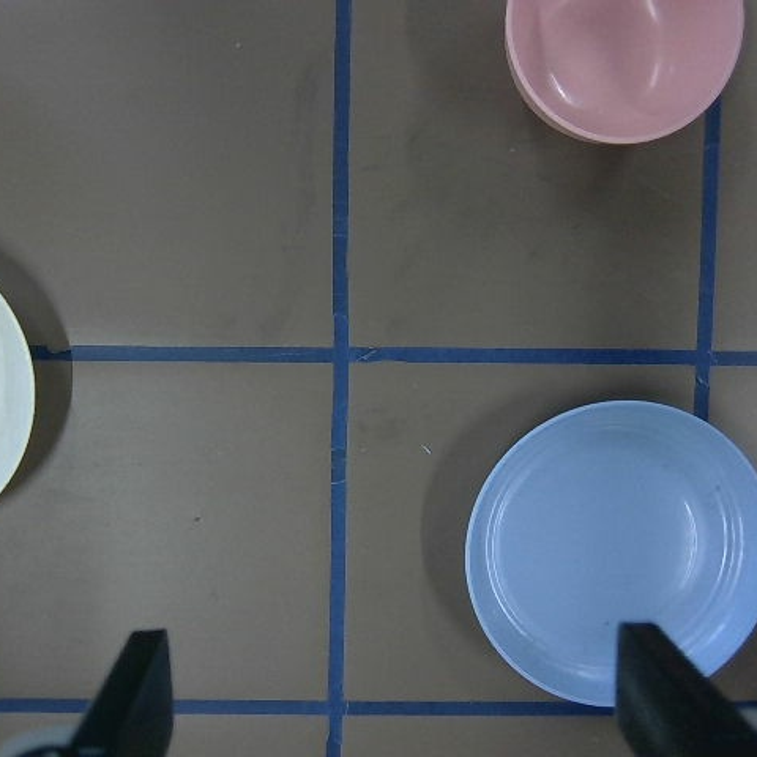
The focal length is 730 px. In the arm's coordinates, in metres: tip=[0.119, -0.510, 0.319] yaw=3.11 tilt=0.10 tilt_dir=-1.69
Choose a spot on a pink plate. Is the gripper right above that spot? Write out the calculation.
Pink plate: at (617, 71)
Spot straight below the gripper: (350, 461)
Error right in the image ≈ 0.173 m
Error up in the image ≈ 0.244 m
Image right, in the arm's axes = (cos(yaw), sin(yaw)) = (cos(3.11), sin(3.11)) = (-1.000, 0.032)
Image up, in the arm's axes = (-sin(yaw), cos(yaw)) = (-0.032, -1.000)
Move = error right × image right + error up × image up = 0.173 × (-1.000, 0.032) + 0.244 × (-0.032, -1.000) = (-0.181, -0.238) m
Goal = tip + move = (0.119, -0.510) + (-0.181, -0.238) = (-0.062, -0.748) m
Distance to move = √((-0.181)² + (-0.238)²) = 0.299 m
Lined up (within 0.02 m)? 0.299 ≥ 0.02, so no
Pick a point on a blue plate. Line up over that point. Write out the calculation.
Blue plate: at (623, 511)
Spot straight below the gripper: (350, 461)
Error right in the image ≈ 0.179 m
Error up in the image ≈ -0.038 m
Image right, in the arm's axes = (cos(yaw), sin(yaw)) = (cos(3.11), sin(3.11)) = (-1.000, 0.032)
Image up, in the arm's axes = (-sin(yaw), cos(yaw)) = (-0.032, -1.000)
Move = error right × image right + error up × image up = 0.179 × (-1.000, 0.032) + (-0.038) × (-0.032, -1.000) = (-0.178, 0.044) m
Goal = tip + move = (0.119, -0.510) + (-0.178, 0.044) = (-0.059, -0.466) m
Distance to move = √((-0.178)² + 0.044²) = 0.183 m
Lined up already (within 0.02 m)? 0.183 ≥ 0.02, so no
